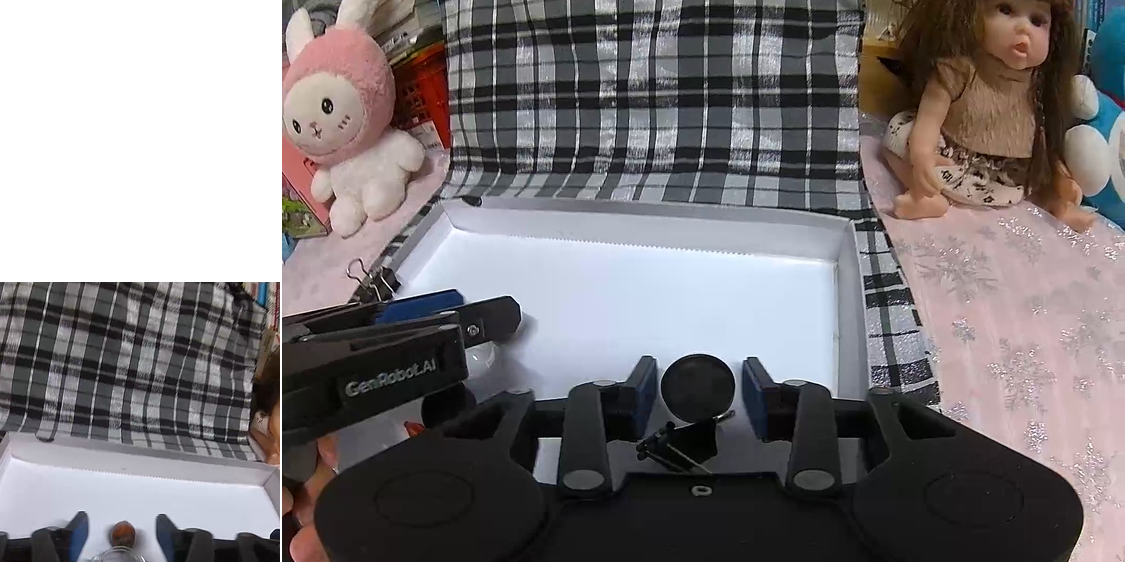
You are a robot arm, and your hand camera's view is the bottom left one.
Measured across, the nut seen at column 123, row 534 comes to 1.8 centimetres.
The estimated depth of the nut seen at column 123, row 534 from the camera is 17.4 centimetres.
